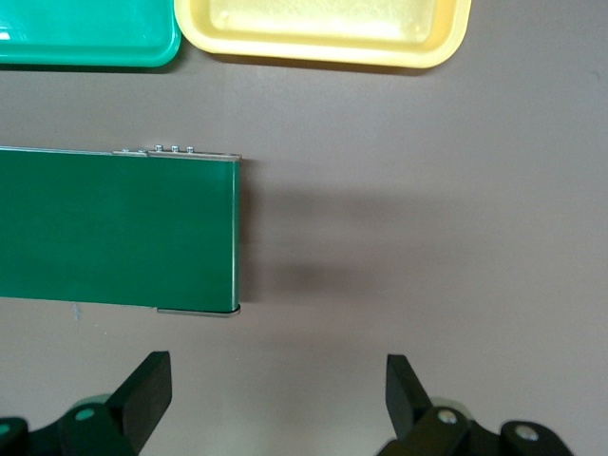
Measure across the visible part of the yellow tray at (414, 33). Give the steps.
Actual span ≈ 25.6 cm
Edges: (183, 34), (464, 34)
Apparent span = 464 − 183 = 281 px
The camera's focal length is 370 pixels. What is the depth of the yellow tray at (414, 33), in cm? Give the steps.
Distance = focal length × actual span / apparent span = 370 × 25.6 / 281 = 33.7 cm
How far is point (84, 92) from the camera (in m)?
0.380
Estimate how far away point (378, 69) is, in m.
0.365
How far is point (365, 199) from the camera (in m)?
0.402
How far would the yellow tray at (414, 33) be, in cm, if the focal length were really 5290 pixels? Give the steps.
Distance = focal length × actual span / apparent span = 5290 × 25.6 / 281 = 481.9 cm
